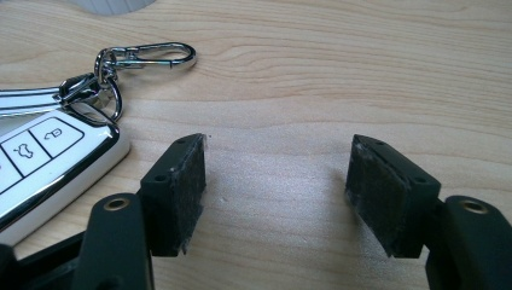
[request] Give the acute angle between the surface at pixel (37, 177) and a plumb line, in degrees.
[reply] 84
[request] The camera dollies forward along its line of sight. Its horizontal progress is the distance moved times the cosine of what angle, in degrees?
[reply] 61
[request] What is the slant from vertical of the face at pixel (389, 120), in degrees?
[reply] 90
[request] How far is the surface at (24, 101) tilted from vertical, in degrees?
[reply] 62
